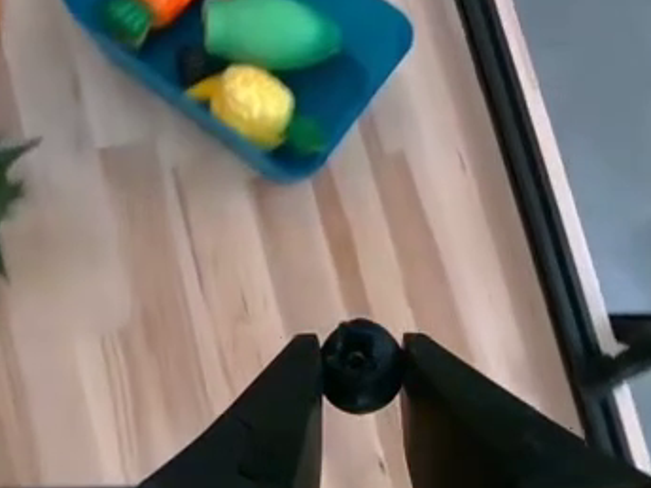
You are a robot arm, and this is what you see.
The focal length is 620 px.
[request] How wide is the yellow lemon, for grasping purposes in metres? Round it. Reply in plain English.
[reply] The yellow lemon is approximately 0.06m in width.
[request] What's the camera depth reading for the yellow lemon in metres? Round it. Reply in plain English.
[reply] The camera's distance to the yellow lemon comes out to 0.38m.
